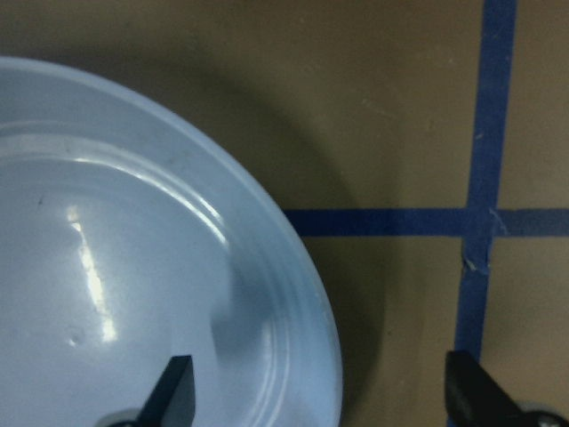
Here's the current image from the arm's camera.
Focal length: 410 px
**Question:** Is 15 cm more than the distance from the fingertips to the white plate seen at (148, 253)? Reply YES or NO.
**Answer:** YES

